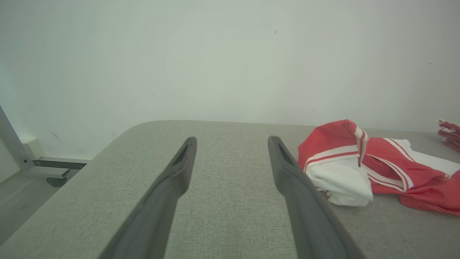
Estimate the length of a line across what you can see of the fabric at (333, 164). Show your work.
Physical size ≈ 11.4 cm
Edge pixels: (330, 122), (337, 204)
Size in pixels = √((337 − 330)² + (204 − 122)²) = 82 px
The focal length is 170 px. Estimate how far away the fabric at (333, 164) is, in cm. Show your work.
Depth = focal length × physical size / size in pixels = 170 × 11.4 / 82 = 23.6 cm
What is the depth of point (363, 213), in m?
0.23
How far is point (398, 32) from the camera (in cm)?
52.8
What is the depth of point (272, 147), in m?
0.10
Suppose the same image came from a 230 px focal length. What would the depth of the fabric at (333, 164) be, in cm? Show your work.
Depth = focal length × physical size / size in pixels = 230 × 11.4 / 82 = 32.0 cm
